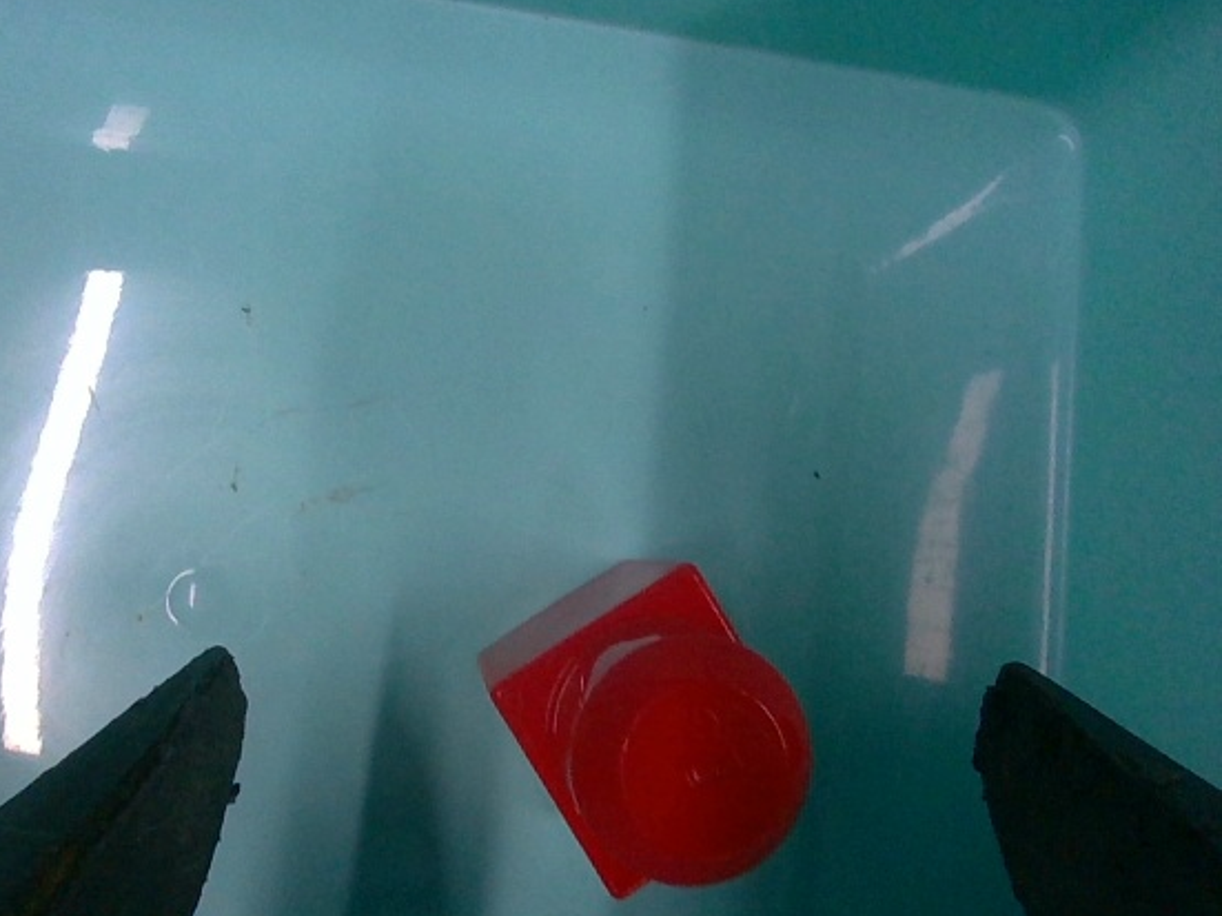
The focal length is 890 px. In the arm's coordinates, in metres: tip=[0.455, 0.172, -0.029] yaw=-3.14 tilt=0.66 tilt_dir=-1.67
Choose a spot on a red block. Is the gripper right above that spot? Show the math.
Red block: pixel (657, 728)
Where the gripper would land: (599, 686)
Offset right in the picture ~ 0.004 m
Offset up in the picture ~ -0.004 m
Picture right, in the arm's axes = (cos(yaw), sin(yaw)) = (cos(-3.14), sin(-3.14)) = (-1.000, -0.002)
Picture up, in the arm's axes = (-sin(yaw), cos(yaw)) = (0.002, -1.000)
Move = offset right * picture right + offset up * picture up = 0.004 * (-1.000, -0.002) + (-0.004) * (0.002, -1.000) = (-0.004, 0.004) m
New position = tip + move = (0.455, 0.172) + (-0.004, 0.004) = (0.451, 0.176) m
Length of the move = sqrt((-0.004)**2 + 0.004**2) = 0.006 m
Lined up (within 0.02 m)? 0.006 < 0.02, so yes
